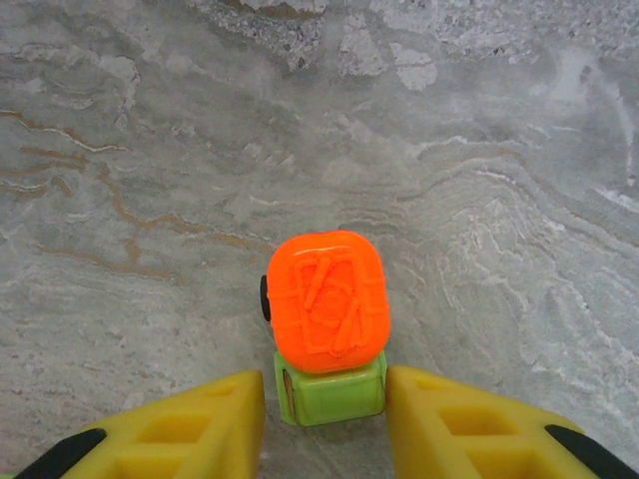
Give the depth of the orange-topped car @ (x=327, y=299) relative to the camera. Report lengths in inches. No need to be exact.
~3 in
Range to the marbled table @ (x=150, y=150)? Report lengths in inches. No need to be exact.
~5 in
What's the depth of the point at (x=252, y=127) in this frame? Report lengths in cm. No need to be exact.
~12 cm
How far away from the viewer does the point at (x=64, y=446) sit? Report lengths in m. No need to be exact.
~0.06 m
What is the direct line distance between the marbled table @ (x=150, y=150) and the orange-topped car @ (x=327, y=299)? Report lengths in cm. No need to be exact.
~8 cm
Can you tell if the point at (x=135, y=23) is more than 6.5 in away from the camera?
No
